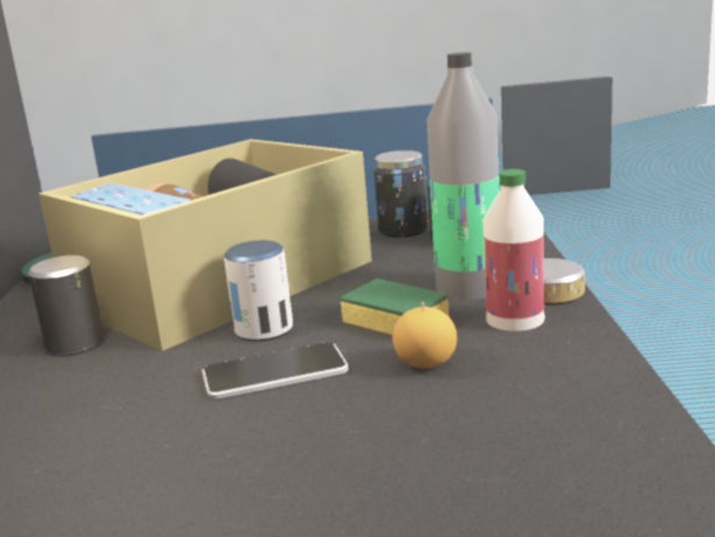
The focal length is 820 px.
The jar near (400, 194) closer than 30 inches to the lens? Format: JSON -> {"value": false}
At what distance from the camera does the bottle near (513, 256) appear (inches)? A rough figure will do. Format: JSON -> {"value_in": 38}
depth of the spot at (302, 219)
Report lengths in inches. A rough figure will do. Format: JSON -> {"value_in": 45}
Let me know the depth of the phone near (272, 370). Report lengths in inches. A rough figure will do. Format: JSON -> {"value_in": 36}
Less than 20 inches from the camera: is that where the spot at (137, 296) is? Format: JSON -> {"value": false}
